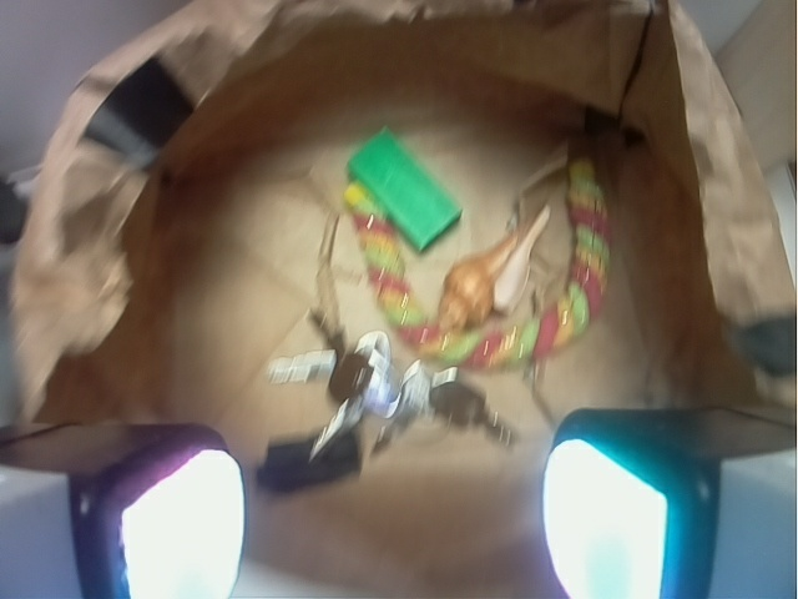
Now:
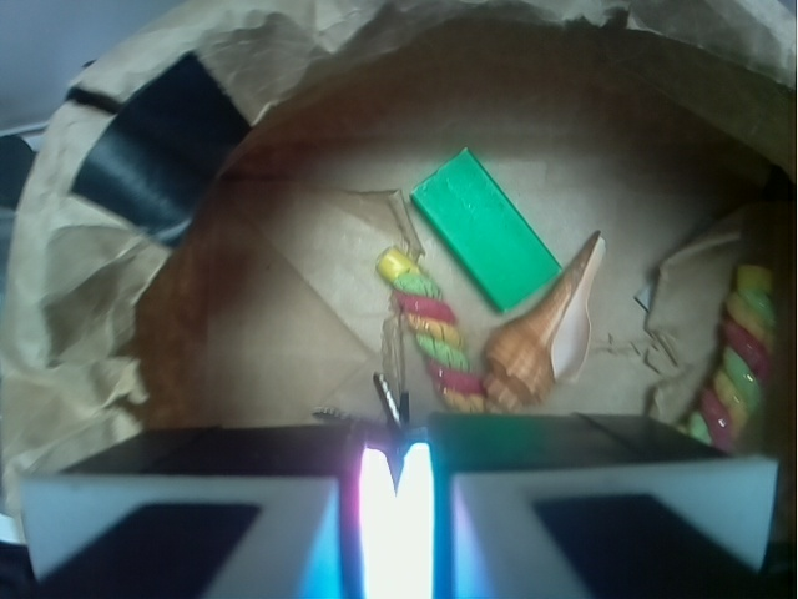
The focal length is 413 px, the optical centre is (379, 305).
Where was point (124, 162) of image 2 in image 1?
[116, 118]
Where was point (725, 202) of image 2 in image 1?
[559, 143]
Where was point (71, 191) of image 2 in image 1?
[82, 137]
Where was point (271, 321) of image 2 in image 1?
[227, 289]
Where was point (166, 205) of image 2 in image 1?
[145, 143]
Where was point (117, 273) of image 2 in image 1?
[111, 197]
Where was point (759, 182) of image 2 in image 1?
[583, 124]
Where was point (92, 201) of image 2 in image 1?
[96, 142]
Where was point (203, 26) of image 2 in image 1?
[163, 38]
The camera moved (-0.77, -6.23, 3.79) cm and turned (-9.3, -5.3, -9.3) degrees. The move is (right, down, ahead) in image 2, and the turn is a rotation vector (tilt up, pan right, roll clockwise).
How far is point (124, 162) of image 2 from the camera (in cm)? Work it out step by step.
Same point in image 1: (116, 118)
Lens distortion: too large to triangulate
Depth ≈ 8.2 cm
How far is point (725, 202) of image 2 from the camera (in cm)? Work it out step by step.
Same point in image 1: (559, 143)
Lens distortion: too large to triangulate
Depth ≈ 15.8 cm
